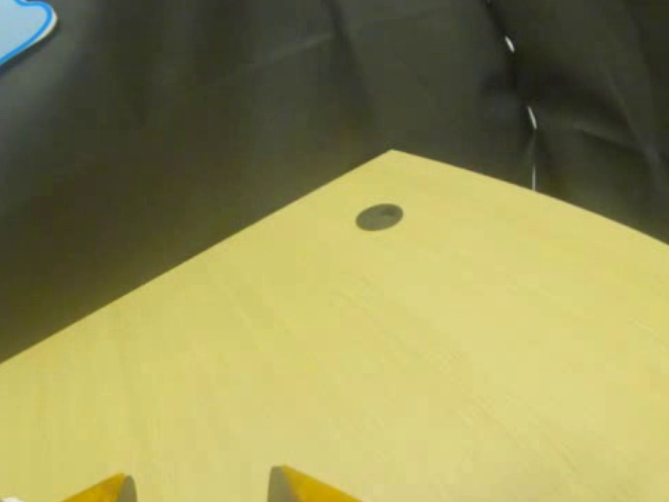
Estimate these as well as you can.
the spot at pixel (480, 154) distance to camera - 65.8cm
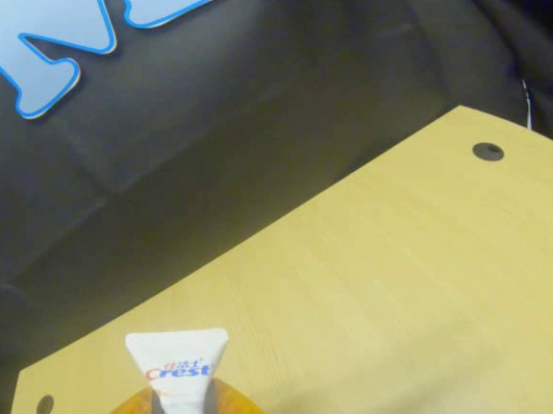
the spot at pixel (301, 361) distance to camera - 25.4cm
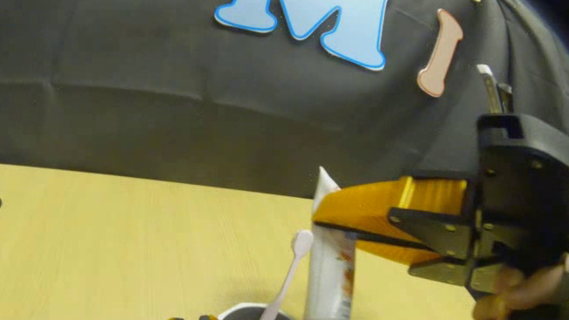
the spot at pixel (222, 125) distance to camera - 56.2cm
